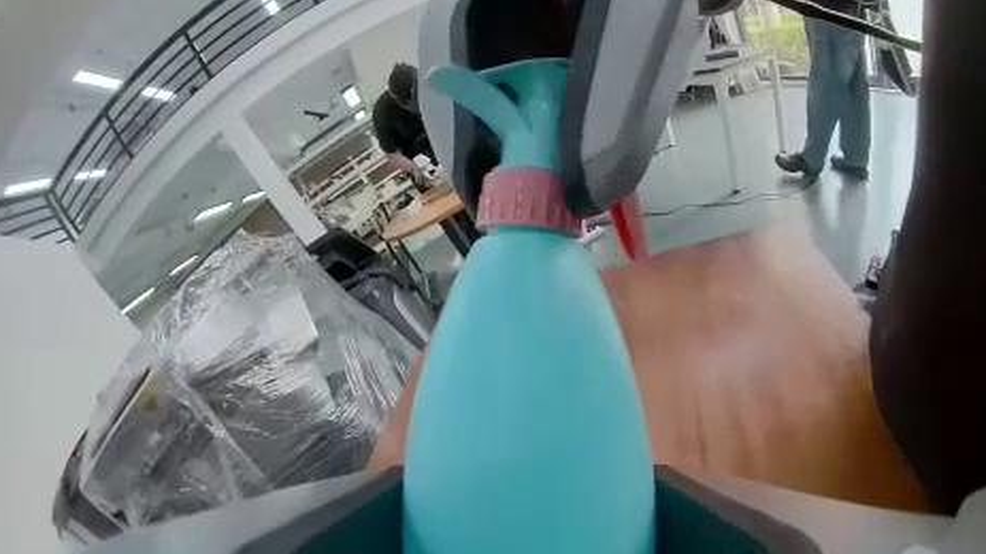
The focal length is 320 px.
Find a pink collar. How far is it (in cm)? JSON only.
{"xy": [529, 197], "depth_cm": 7.3}
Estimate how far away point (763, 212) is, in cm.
154.9
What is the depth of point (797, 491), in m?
0.18
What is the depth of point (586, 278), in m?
0.08
